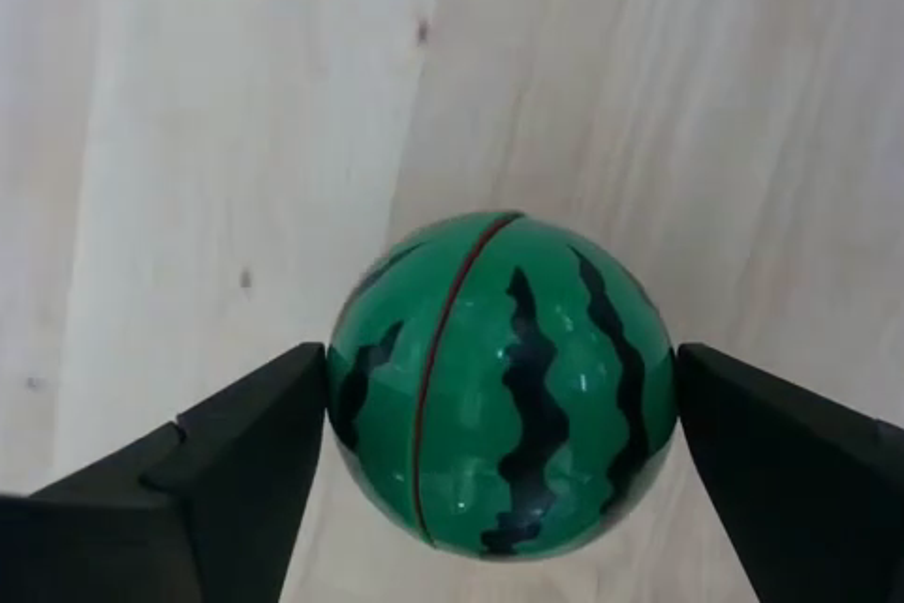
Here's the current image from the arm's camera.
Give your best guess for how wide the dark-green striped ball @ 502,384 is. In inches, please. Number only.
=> 2.2
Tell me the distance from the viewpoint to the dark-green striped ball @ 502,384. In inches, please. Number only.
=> 3.5
